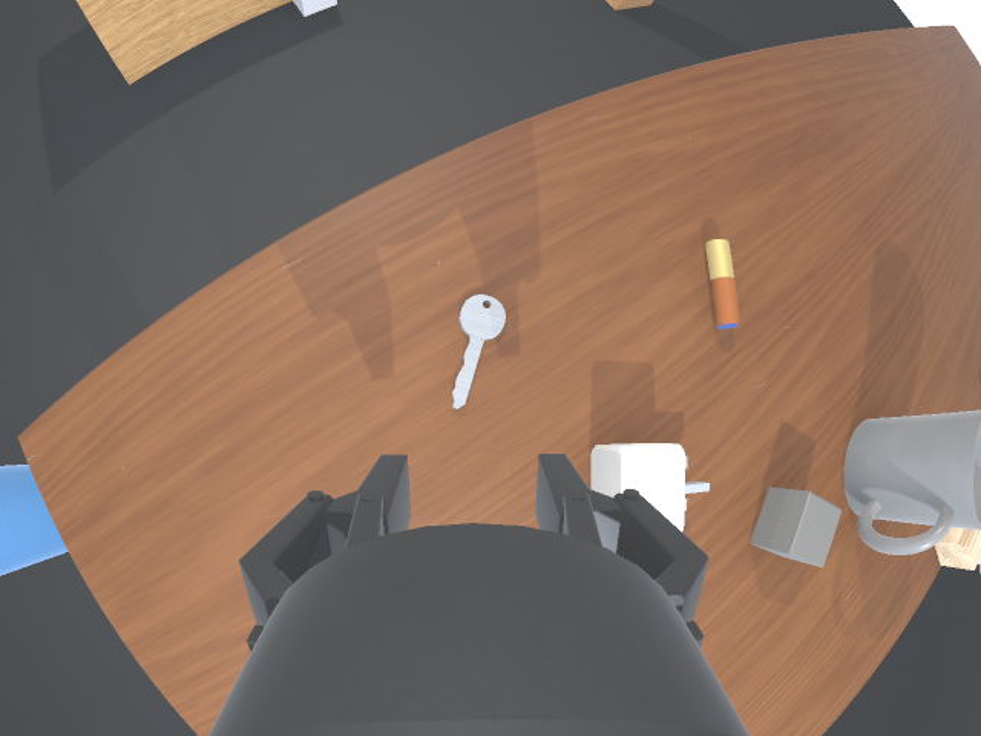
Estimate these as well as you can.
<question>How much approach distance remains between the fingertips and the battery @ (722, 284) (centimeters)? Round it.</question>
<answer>9 cm along the approach axis.</answer>
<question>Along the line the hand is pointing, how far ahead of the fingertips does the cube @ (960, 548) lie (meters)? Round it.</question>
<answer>About 0.05 m.</answer>
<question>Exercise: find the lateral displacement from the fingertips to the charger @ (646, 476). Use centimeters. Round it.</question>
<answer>For the charger @ (646, 476): 7 cm right.</answer>
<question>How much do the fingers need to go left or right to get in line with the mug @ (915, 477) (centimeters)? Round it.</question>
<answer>It comes to 26 cm right.</answer>
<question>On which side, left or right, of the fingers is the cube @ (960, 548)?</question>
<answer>Right, as far as I can tell.</answer>
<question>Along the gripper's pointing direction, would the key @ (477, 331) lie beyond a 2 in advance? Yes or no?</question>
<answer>yes</answer>
